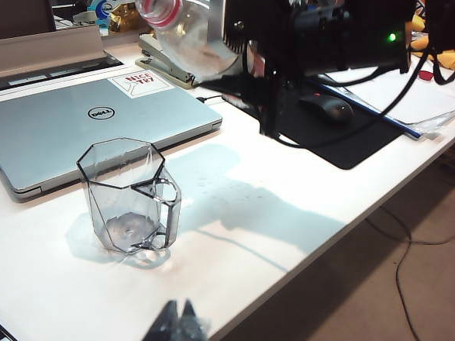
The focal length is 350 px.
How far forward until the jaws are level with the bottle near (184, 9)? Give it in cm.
26.6 centimeters

